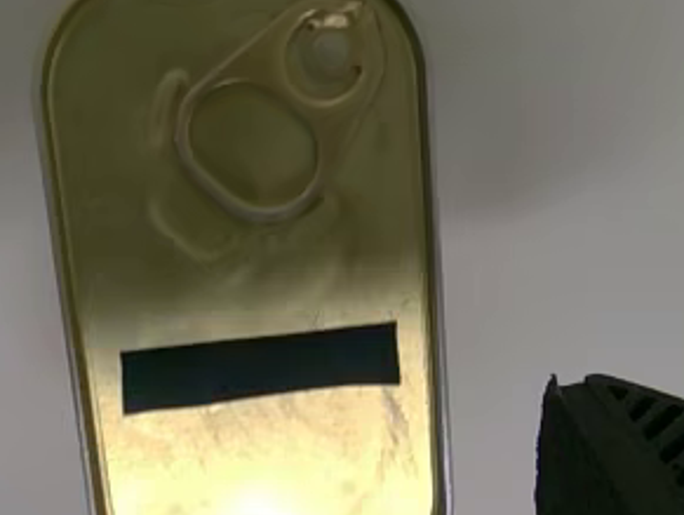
Q1. Pixel (490, 302) vs pixel (386, 285), which is nearer the lens?
A1. pixel (386, 285)

Q2. Pixel (464, 471) and pixel (393, 146): which one is nearer to the camera?
A2. pixel (393, 146)

Q3. What's the length of the vector from pixel (104, 151) to pixel (464, 471), in cm? Round it.
A3. 11

Q4. Give me the range from the camera to pixel (1, 462). [cm] Round it.
A4. 19

Q5. Give the depth of pixel (678, 459) relative to the camera. [cm] Round it.
A5. 10

Q6. Is pixel (104, 151) less than 30 cm away from where the picture was taken? Write 1 for yes and 0 for no.
A6. 1

Q7. Kindly provide the distance between pixel (393, 146) and pixel (678, 459). [cm] Round it.
A7. 6

Q8. How far apart, point to point, are pixel (1, 462) and pixel (490, 302), in cm? Round it.
A8. 11

